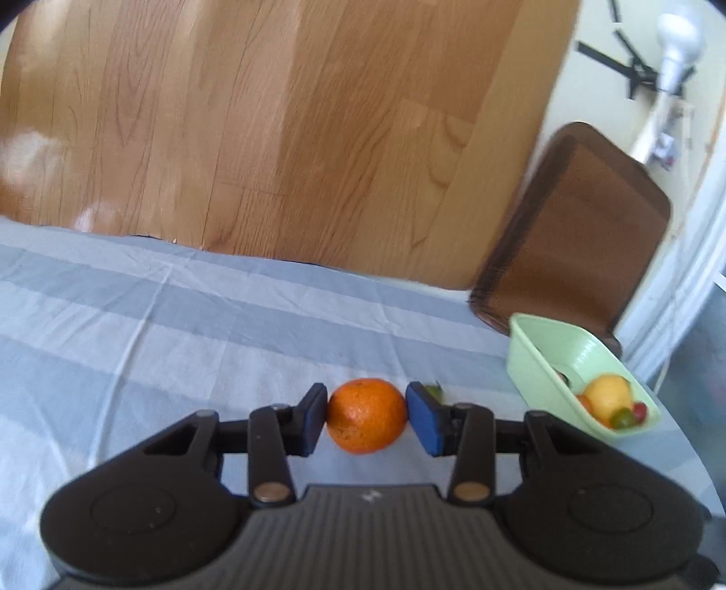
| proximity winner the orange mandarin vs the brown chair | the orange mandarin |
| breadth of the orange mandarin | 1.3 inches |
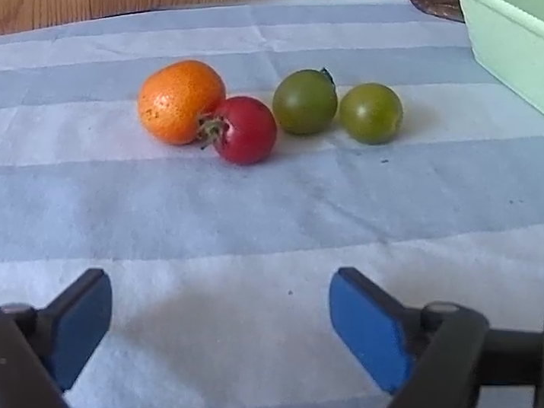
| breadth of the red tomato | 1.1 inches |
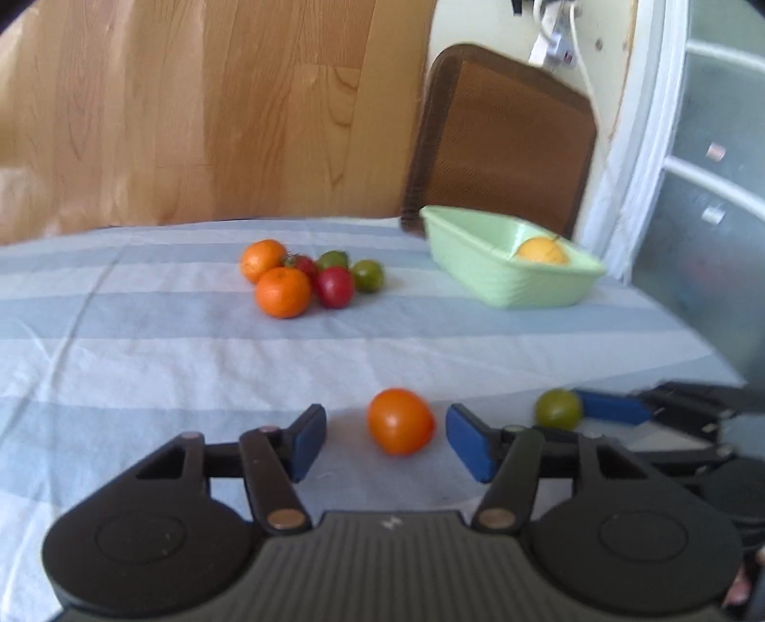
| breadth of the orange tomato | 1.1 inches |
